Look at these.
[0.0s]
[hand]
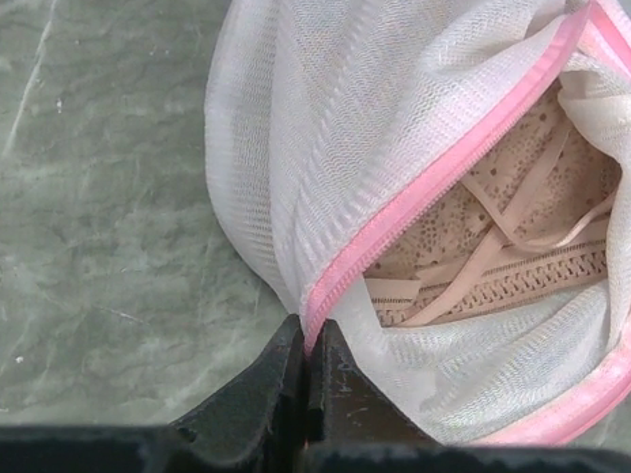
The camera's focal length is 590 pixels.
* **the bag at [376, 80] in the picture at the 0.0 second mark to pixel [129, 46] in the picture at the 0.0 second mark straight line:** 121 millimetres
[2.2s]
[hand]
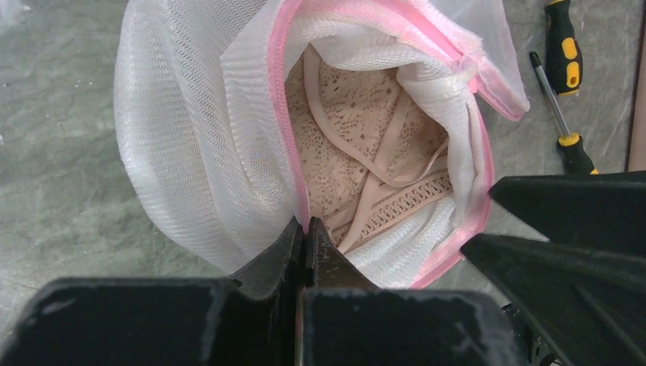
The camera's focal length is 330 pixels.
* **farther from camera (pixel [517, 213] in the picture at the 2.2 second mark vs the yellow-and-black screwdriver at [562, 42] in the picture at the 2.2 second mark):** the yellow-and-black screwdriver at [562, 42] in the picture at the 2.2 second mark
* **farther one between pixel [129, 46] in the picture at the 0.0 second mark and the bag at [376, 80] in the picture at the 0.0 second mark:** pixel [129, 46] in the picture at the 0.0 second mark
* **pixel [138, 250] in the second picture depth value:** 174 millimetres
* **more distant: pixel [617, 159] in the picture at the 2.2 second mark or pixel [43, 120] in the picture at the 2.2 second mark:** pixel [617, 159] in the picture at the 2.2 second mark
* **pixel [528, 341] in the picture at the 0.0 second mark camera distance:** 208 millimetres
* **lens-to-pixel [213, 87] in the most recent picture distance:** 127 millimetres
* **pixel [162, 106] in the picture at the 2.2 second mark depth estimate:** 132 millimetres
